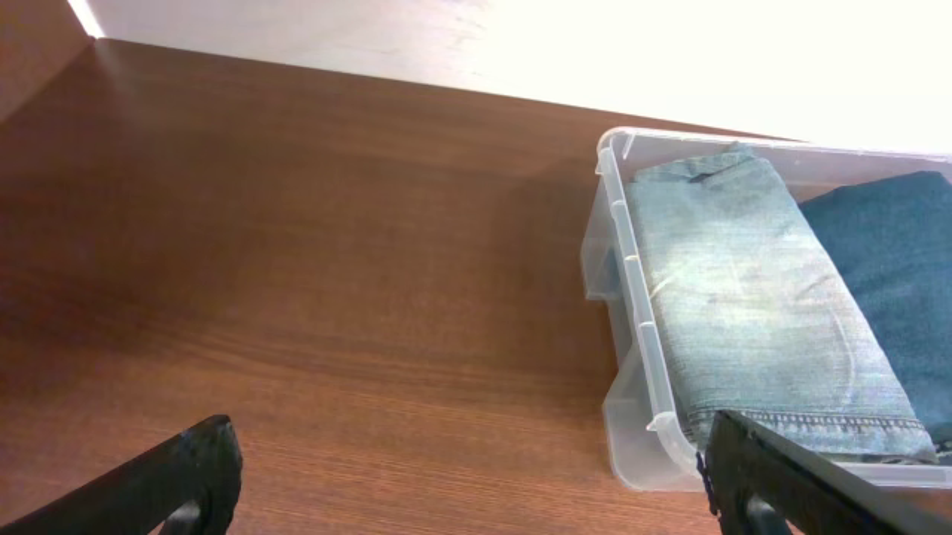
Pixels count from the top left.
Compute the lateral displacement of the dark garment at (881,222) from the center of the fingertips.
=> It comes to 32.2 centimetres to the right.
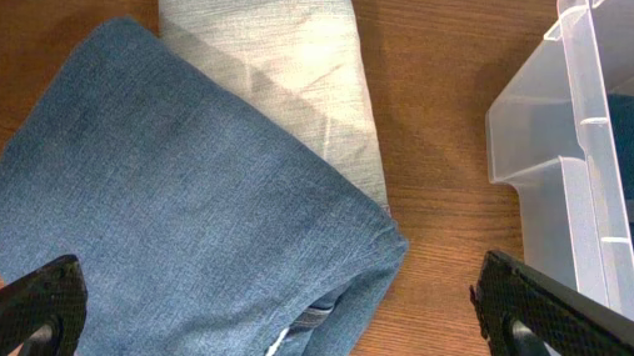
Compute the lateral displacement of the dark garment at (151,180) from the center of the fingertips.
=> It comes to 7.6 centimetres to the left.
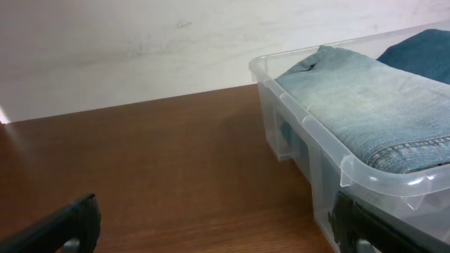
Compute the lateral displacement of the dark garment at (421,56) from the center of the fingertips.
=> It comes to 26.9 centimetres to the right.
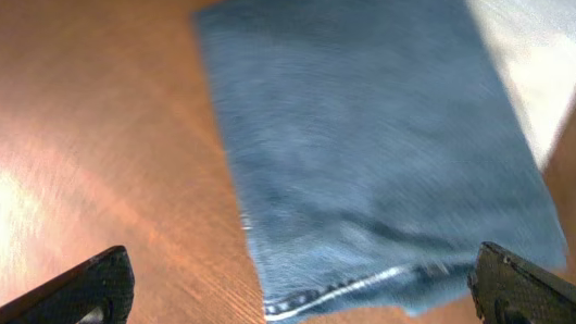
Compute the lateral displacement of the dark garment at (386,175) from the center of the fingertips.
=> It comes to 4.8 centimetres to the right.
